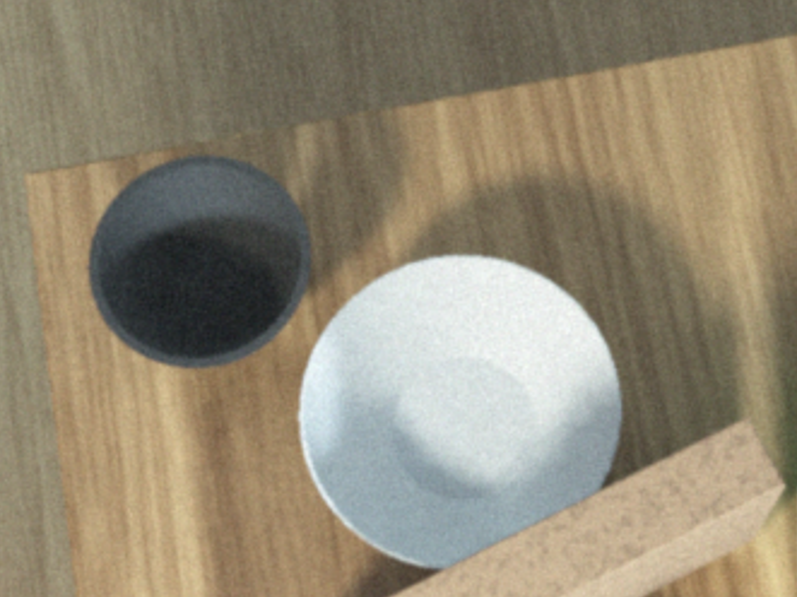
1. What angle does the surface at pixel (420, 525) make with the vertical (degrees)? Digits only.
44
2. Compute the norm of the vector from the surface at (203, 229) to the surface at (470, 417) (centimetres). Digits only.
17.1
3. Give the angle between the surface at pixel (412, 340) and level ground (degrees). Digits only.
45
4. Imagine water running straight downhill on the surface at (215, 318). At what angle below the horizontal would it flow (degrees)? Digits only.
0
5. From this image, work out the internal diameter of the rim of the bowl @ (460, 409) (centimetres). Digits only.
15.3
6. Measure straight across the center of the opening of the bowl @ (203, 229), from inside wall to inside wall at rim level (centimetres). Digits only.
10.0
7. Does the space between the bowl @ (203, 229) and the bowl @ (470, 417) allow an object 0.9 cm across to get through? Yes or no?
yes
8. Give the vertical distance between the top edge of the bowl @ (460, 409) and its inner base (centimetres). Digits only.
4.4
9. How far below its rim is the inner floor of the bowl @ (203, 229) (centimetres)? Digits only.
5.5
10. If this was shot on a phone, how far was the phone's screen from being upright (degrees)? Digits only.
74
